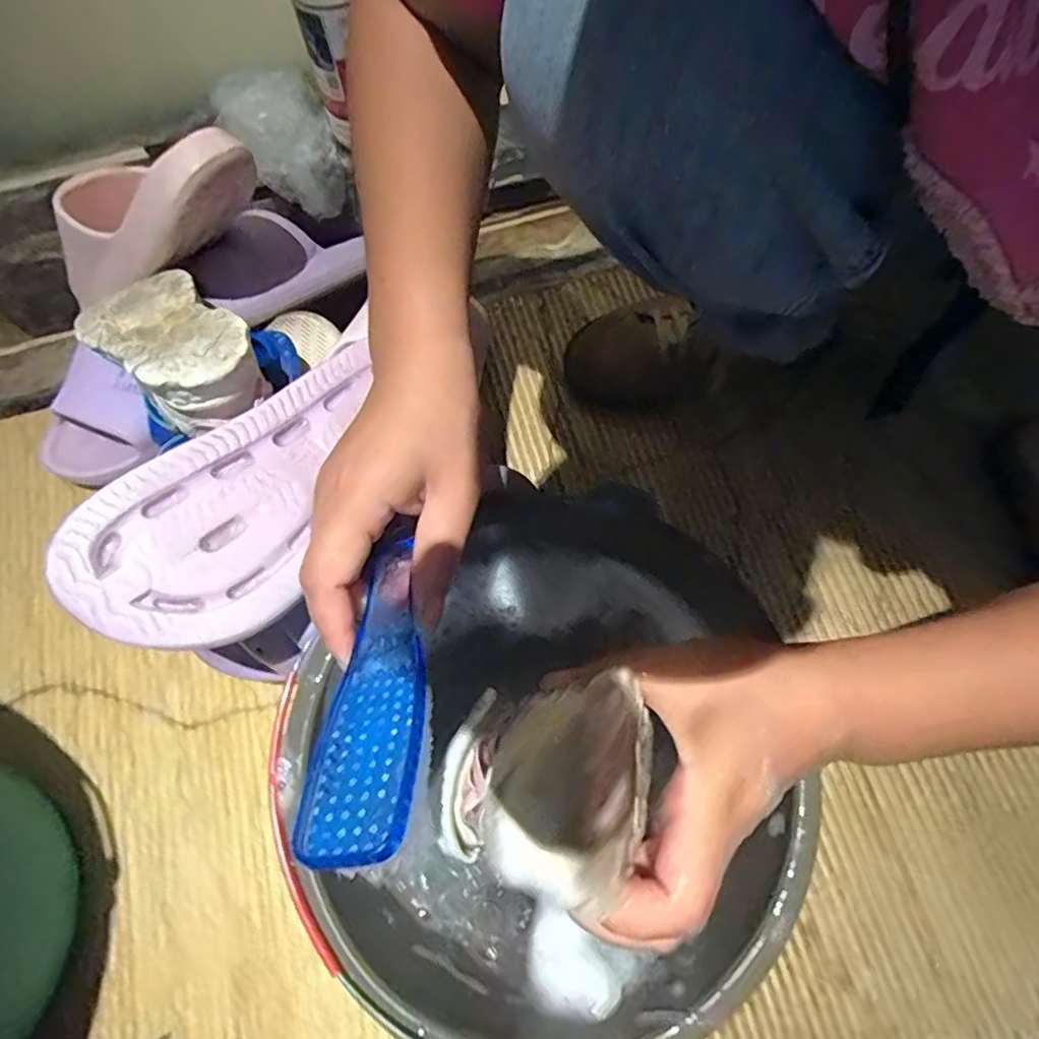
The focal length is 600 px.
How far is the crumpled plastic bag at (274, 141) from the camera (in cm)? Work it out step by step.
Edges: (233, 73), (339, 214)
Physical span ≈ 15.8 cm
Span in pixels = √((339 − 233)² + (214 − 73)²) = 176 px
Distance from the camera = focal length × physical span ÷ span in pixels = 600 × 15.8 ÷ 176 = 53.9 cm
